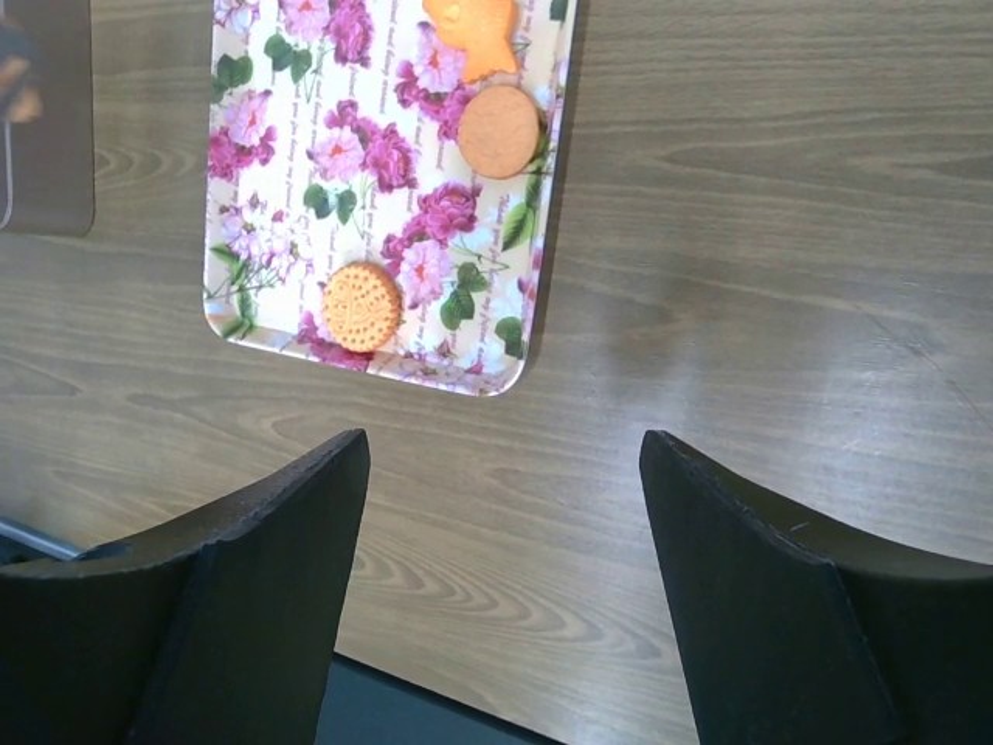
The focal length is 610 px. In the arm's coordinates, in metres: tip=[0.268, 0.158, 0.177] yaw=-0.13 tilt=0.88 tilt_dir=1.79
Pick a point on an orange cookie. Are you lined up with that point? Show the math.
Orange cookie: at (363, 306)
Where the gripper would land if it went straight down: (628, 385)
Offset right in the picture ≈ -0.139 m
Offset up in the picture ≈ 0.040 m
Picture right, in the arm's axes = (cos(yaw), sin(yaw)) = (cos(-0.13), sin(-0.13)) = (0.992, -0.130)
Picture up, in the arm's axes = (-sin(yaw), cos(yaw)) = (0.130, 0.992)
Move = offset right × picture right + offset up × picture up = -0.139 × (0.992, -0.130) + 0.040 × (0.130, 0.992) = (-0.133, 0.058) m
Target = tip + move = (0.268, 0.158) + (-0.133, 0.058) = (0.135, 0.216) m
Distance to move = √((-0.133)² + 0.058²) = 0.145 m
Lined up (within 0.02 m)? 0.145 ≥ 0.02, so no
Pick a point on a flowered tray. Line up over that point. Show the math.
Flowered tray: at (335, 166)
Where the gripper would land if it went straight down: (628, 385)
Offset right in the picture ≈ -0.162 m
Offset up in the picture ≈ 0.118 m
Picture right, in the arm's axes = (cos(yaw), sin(yaw)) = (cos(-0.13), sin(-0.13)) = (0.992, -0.130)
Picture up, in the arm's axes = (-sin(yaw), cos(yaw)) = (0.130, 0.992)
Move = offset right × picture right + offset up × picture up = -0.162 × (0.992, -0.130) + 0.118 × (0.130, 0.992) = (-0.145, 0.138) m
Target = tip + move = (0.268, 0.158) + (-0.145, 0.138) = (0.123, 0.296) m
Distance to move = √((-0.145)² + 0.138²) = 0.200 m
Lined up already (within 0.02 m)? 0.200 ≥ 0.02, so no
